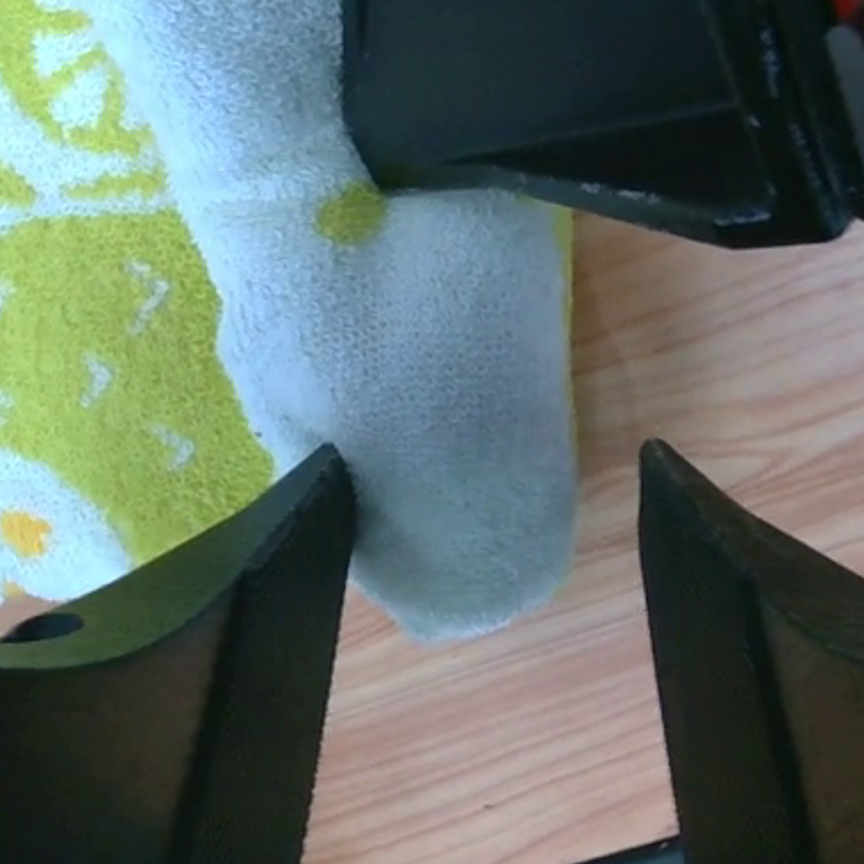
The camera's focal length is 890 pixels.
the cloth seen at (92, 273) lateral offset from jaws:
6 centimeters left
